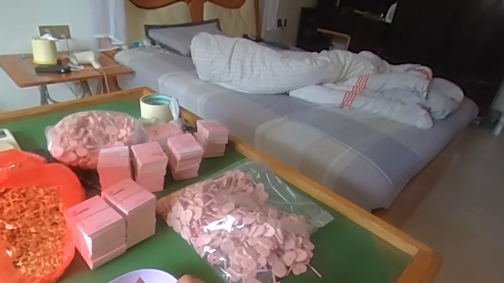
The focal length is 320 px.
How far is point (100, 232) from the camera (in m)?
0.408
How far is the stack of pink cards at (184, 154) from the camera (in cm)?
62.2
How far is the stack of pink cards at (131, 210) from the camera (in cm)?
47.8
